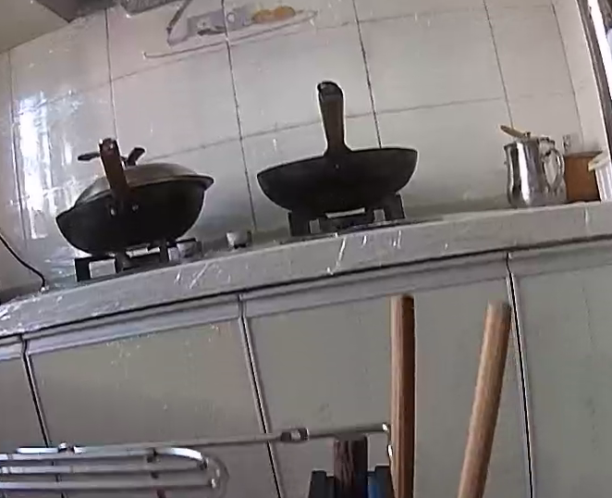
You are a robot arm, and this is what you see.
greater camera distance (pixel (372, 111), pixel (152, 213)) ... pixel (372, 111)
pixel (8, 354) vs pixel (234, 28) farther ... pixel (234, 28)
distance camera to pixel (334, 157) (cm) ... 96
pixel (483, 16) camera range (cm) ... 134
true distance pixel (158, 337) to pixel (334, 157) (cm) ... 41
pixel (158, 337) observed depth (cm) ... 84
